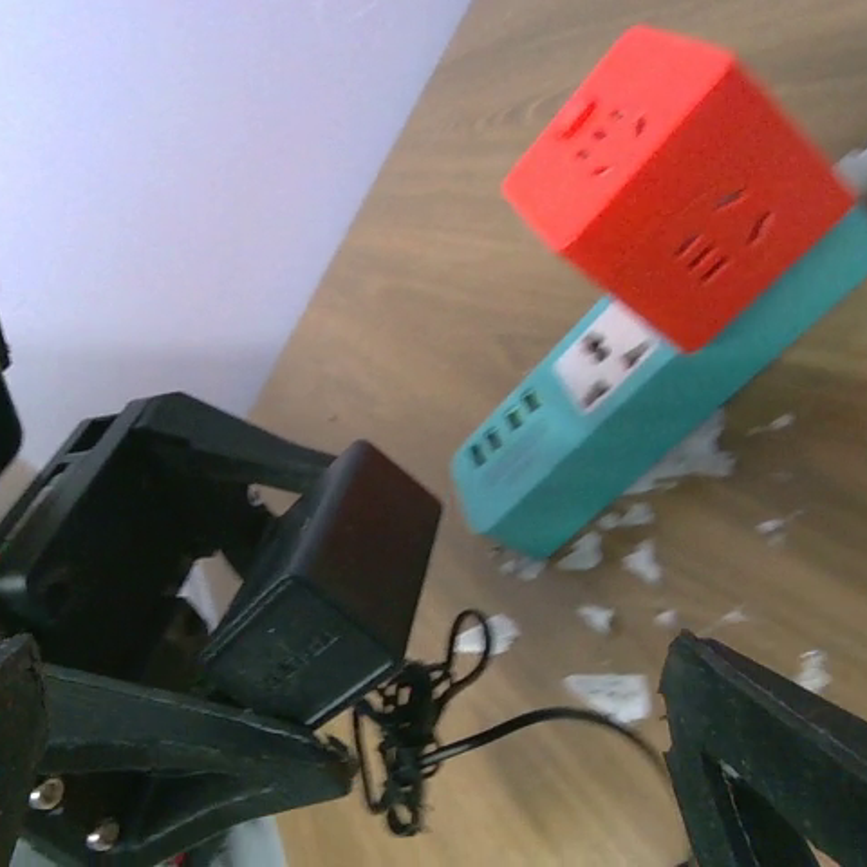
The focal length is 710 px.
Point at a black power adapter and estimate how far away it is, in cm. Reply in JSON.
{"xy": [315, 627], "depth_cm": 11.8}
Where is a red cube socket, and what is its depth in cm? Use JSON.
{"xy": [671, 181], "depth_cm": 17.5}
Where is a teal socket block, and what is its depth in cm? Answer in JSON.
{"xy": [615, 396], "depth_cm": 23.3}
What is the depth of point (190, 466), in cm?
19.5
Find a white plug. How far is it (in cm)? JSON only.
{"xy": [620, 342], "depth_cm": 24.2}
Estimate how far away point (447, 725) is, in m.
0.280
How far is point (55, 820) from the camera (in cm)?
15.0
